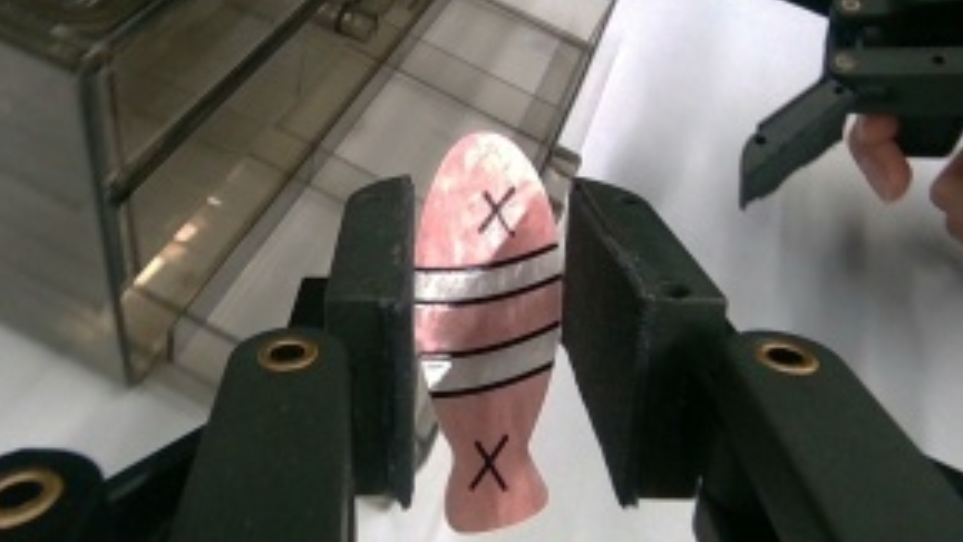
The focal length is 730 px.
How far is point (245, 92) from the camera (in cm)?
17.0
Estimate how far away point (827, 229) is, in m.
0.285
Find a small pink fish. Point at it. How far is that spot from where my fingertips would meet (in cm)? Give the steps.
Where the fingertips would meet: at (490, 242), depth: about 11.4 cm
Small pink fish: at (483, 332), depth: about 9.9 cm
Ahead = object depth - fingertip depth = 9.9 - 11.4 = -1.5 cm
Right of the fingertips: about -0.2 cm
Down from the fingertips: about 1.1 cm
Distance = sqrt(ahead^2 + right^2 + down^2) = sqrt((-1.5)^2 + (-0.2)^2 + 1.1^2) = 1.9 cm
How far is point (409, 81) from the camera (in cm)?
28.0
